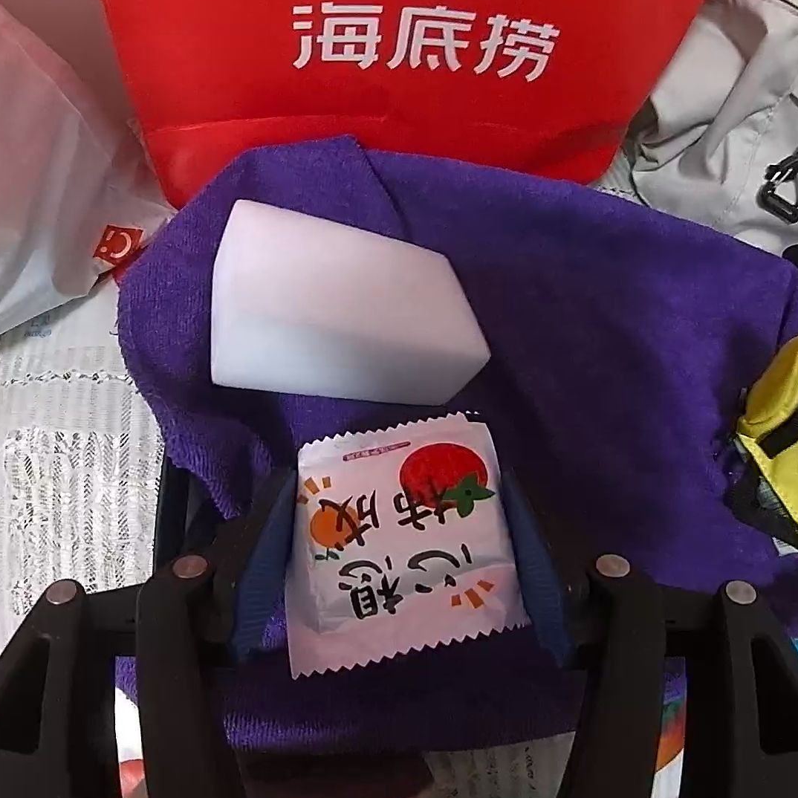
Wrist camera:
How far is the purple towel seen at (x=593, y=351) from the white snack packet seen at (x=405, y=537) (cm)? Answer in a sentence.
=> In the real scene, the purple towel seen at (x=593, y=351) and the white snack packet seen at (x=405, y=537) are separated by 12.7 cm, point to point.
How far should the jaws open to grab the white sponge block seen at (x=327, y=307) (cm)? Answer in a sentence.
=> The width across the white sponge block seen at (x=327, y=307) works out to 5.4 cm.
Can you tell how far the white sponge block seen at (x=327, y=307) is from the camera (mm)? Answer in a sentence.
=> The white sponge block seen at (x=327, y=307) appears at a camera distance of 126 mm.
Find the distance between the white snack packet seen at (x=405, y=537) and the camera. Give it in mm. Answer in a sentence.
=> The distance from the camera to the white snack packet seen at (x=405, y=537) is 105 mm.
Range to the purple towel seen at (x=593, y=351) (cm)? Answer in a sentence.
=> The distance between the lens and the purple towel seen at (x=593, y=351) is 18.8 cm.
